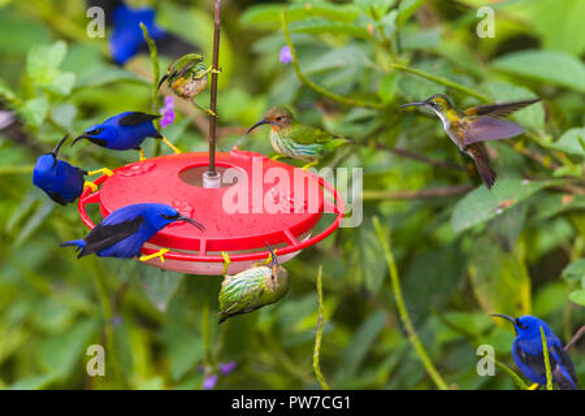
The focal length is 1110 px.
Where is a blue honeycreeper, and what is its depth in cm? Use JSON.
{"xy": [128, 230], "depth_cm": 82.7}
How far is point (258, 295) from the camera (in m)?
0.827
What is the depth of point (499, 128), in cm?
93.4
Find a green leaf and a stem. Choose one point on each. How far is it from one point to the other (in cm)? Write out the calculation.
Green leaf: pixel (492, 202), depth ≈ 105.9 cm
Stem: pixel (404, 310), depth ≈ 100.2 cm
Offset across the image ≈ 13.3 cm
Depth offset = 105.9 − 100.2 = 5.7 cm
Straight-line distance = √(offset across the image² + depth offset²) = √(13.3² + 5.7²) = 14.5 cm
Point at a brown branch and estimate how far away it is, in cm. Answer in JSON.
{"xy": [416, 194], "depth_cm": 126.0}
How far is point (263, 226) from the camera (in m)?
0.863
